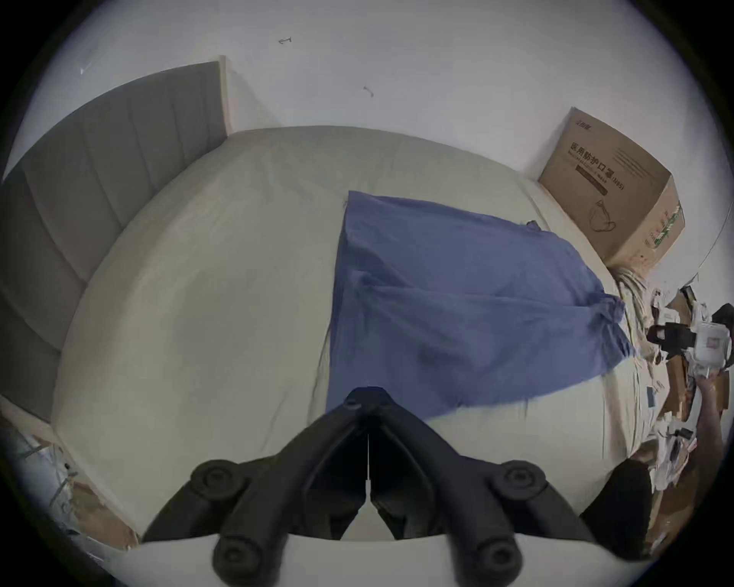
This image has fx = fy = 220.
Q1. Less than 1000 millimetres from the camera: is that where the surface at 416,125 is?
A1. yes

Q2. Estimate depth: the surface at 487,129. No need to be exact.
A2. approximately 661 millimetres

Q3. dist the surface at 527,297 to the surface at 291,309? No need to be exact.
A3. approximately 348 millimetres

